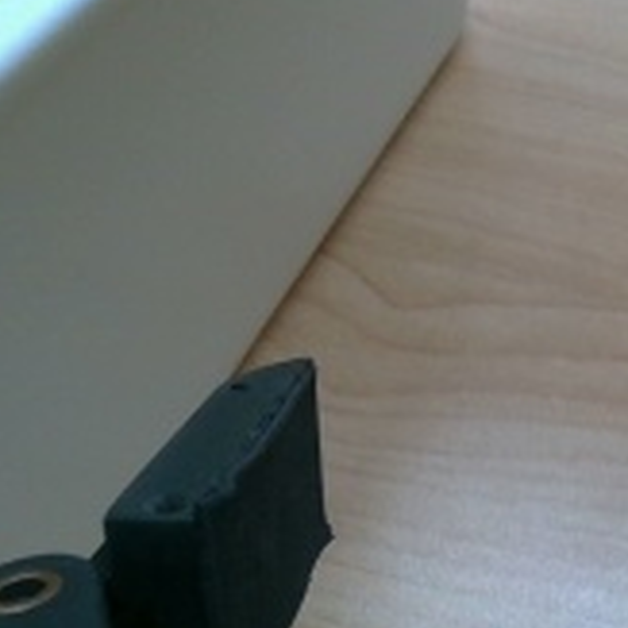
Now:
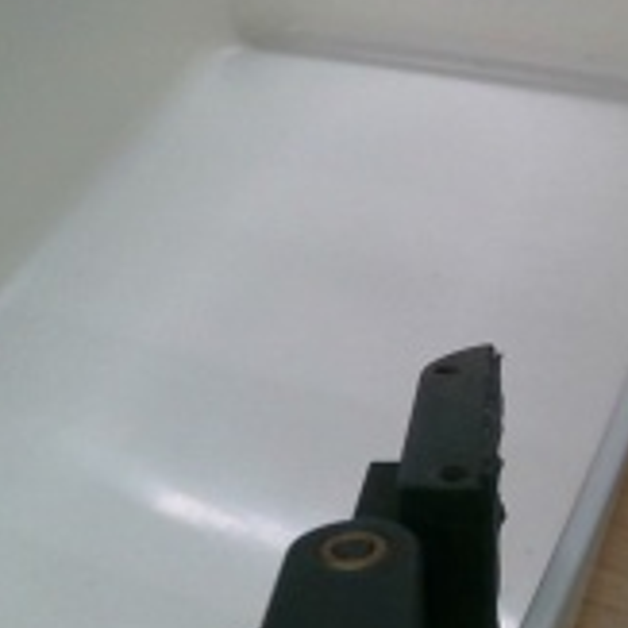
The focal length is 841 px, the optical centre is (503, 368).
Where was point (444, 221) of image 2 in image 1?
hidden
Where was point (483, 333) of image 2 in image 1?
hidden
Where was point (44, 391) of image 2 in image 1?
out of view
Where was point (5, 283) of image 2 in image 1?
out of view
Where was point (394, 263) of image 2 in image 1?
hidden
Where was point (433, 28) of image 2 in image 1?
out of view
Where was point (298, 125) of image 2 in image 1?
out of view
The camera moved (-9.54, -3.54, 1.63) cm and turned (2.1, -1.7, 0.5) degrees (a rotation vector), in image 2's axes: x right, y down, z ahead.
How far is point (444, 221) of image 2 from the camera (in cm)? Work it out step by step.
Same point in image 1: hidden, so can't triangulate
Estimated depth ≈ 23.8 cm
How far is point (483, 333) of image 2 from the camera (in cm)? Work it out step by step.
Same point in image 1: hidden, so can't triangulate
Estimated depth ≈ 21.4 cm
